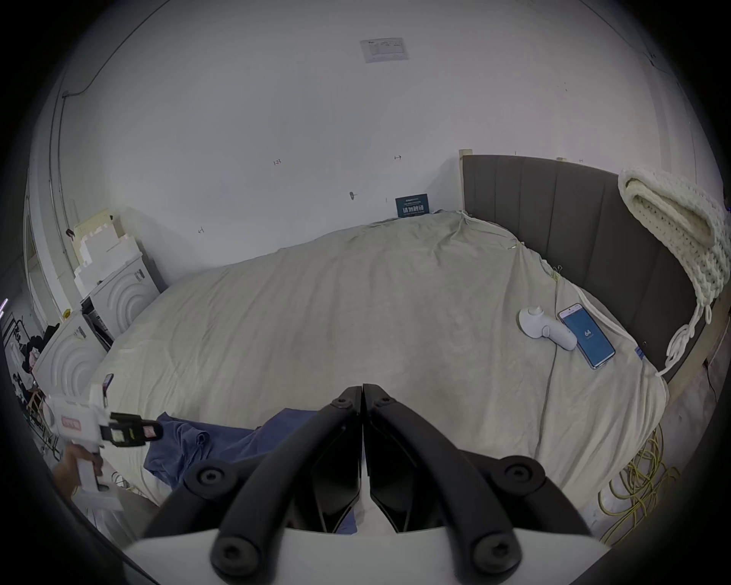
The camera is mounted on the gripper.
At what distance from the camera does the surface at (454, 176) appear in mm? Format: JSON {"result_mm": 1012}
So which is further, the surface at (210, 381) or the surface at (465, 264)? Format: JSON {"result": "surface at (465, 264)"}
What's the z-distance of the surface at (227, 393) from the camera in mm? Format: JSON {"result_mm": 369}
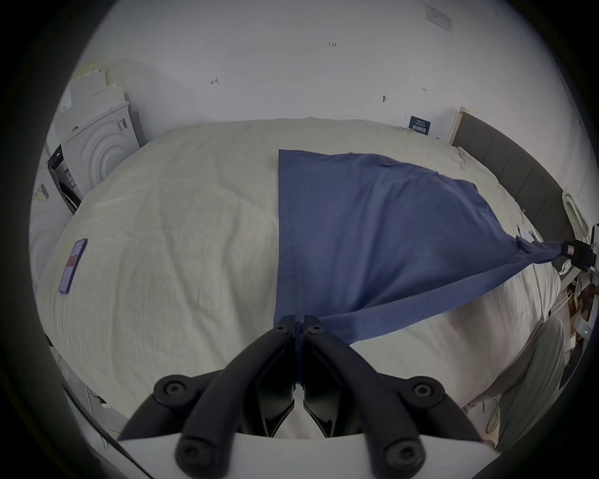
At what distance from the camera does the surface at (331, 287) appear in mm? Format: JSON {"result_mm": 203}
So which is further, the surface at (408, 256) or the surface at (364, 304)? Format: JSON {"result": "surface at (408, 256)"}
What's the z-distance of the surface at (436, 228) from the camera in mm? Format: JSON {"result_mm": 267}
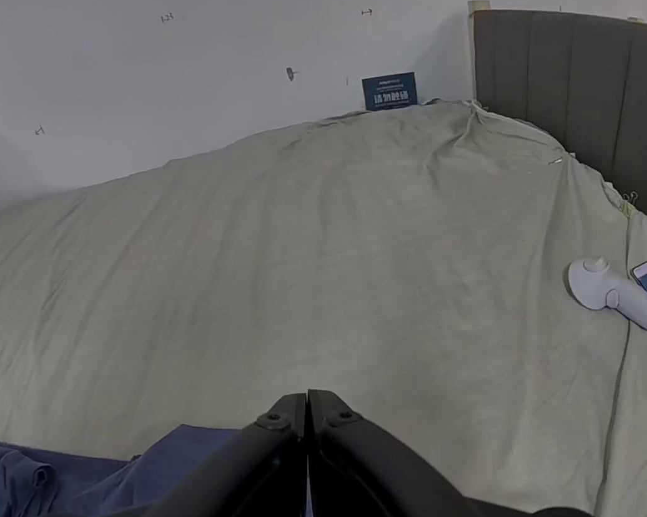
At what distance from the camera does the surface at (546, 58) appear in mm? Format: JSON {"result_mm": 578}
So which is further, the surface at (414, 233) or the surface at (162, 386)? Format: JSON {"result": "surface at (414, 233)"}
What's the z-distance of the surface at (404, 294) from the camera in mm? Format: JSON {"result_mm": 428}
